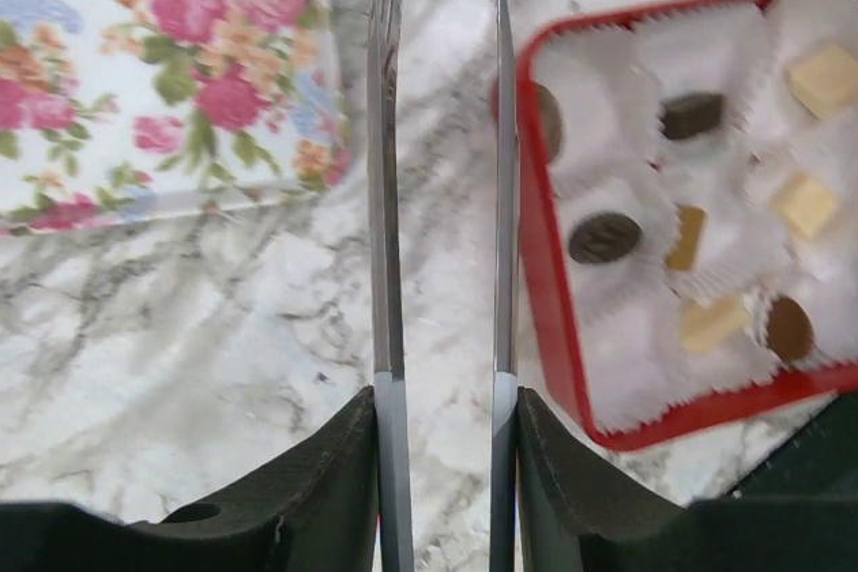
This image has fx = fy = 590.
If the gripper and the chocolate at (606,236) were listed in the camera's left-to-right order, would the chocolate at (606,236) come last? yes
If the gripper visits the chocolate at (606,236) and then comes home, is the homeward part of the trip rightward as seen from the wrist camera? no
